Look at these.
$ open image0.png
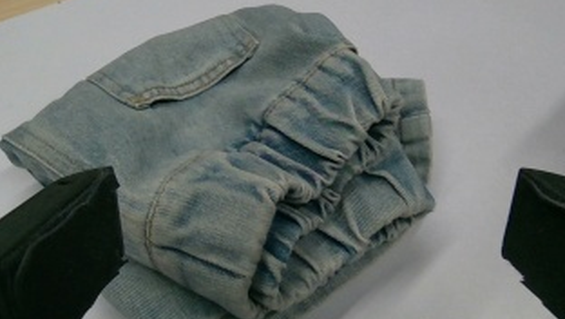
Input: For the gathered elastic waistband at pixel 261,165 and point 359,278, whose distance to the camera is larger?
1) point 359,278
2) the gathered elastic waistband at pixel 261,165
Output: 1) point 359,278
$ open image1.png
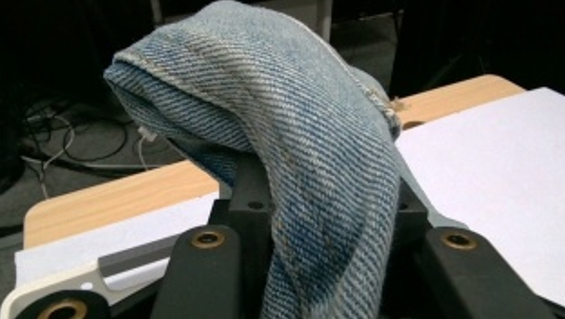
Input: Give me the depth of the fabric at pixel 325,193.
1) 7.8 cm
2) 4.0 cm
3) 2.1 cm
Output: 1) 7.8 cm
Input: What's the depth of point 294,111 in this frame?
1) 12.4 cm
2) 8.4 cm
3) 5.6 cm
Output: 2) 8.4 cm
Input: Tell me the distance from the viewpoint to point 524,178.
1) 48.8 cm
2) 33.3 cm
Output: 1) 48.8 cm
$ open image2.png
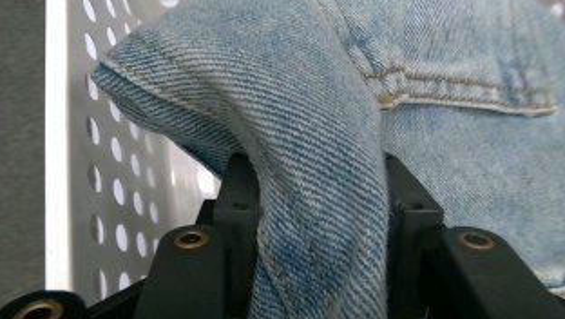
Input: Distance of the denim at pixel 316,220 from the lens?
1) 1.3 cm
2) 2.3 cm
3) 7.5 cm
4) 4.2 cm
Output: 3) 7.5 cm
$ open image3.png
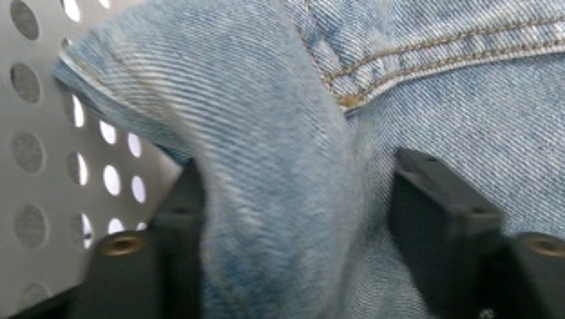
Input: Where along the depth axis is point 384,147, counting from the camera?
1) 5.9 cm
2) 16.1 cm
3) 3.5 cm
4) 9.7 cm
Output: 4) 9.7 cm
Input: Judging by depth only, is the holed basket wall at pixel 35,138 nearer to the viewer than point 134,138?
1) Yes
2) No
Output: 1) Yes
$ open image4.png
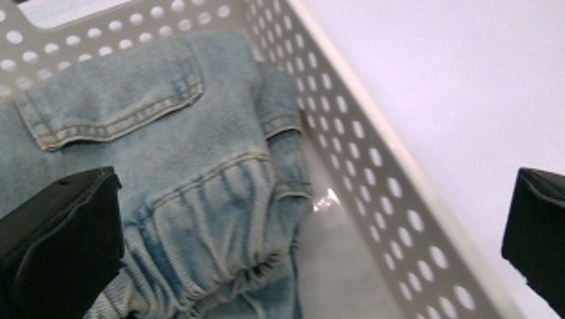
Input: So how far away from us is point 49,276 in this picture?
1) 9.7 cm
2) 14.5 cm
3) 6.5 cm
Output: 3) 6.5 cm
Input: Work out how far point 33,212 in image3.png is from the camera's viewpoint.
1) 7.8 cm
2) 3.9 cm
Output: 1) 7.8 cm
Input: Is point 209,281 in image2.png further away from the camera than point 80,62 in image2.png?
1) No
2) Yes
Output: 1) No
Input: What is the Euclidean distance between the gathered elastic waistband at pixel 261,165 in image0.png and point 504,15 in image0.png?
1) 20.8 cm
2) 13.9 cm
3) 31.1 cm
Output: 3) 31.1 cm
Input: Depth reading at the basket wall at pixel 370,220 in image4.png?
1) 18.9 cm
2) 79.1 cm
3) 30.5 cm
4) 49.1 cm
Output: 1) 18.9 cm
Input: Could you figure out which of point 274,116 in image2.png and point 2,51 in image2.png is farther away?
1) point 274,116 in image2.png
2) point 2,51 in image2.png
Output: 2) point 2,51 in image2.png
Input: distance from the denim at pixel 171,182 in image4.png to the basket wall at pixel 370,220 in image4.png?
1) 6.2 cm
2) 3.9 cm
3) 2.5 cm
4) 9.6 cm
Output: 4) 9.6 cm
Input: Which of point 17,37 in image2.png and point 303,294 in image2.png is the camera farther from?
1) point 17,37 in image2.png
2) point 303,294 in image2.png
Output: 1) point 17,37 in image2.png
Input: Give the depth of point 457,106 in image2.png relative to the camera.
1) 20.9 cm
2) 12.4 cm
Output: 2) 12.4 cm
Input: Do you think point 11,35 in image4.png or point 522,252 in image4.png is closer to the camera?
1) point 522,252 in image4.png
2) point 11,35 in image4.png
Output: 1) point 522,252 in image4.png
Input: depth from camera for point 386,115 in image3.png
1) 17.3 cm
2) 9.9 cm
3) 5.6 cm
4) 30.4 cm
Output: 2) 9.9 cm
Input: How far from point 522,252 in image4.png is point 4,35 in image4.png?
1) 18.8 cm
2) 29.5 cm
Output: 2) 29.5 cm
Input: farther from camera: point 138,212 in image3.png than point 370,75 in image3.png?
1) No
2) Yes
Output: 2) Yes
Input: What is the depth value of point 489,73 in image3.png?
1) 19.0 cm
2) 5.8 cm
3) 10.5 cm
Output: 3) 10.5 cm
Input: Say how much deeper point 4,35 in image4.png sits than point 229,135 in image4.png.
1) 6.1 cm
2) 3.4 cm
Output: 1) 6.1 cm
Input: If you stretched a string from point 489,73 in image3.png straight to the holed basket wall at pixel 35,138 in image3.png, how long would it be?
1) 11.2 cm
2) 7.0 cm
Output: 1) 11.2 cm
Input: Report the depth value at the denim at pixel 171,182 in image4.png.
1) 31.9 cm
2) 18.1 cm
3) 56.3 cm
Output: 2) 18.1 cm
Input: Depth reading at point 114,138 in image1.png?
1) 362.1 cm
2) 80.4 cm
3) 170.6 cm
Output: 3) 170.6 cm
